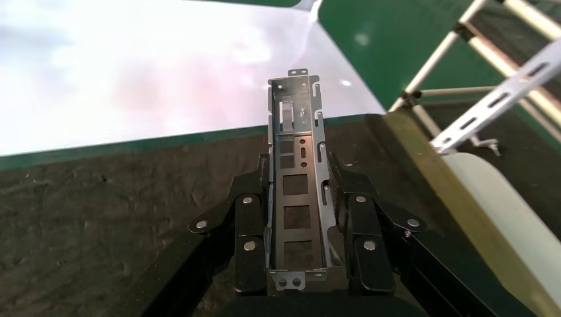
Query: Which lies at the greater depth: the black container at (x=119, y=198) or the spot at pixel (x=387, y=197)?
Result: the spot at pixel (x=387, y=197)
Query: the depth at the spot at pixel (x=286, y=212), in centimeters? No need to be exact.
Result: It's 15 centimeters away.
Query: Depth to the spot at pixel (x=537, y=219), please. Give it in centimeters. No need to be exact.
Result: About 39 centimeters.
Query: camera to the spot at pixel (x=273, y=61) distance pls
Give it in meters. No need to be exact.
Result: Around 0.53 meters.
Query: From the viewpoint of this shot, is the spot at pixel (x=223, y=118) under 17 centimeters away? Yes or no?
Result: No
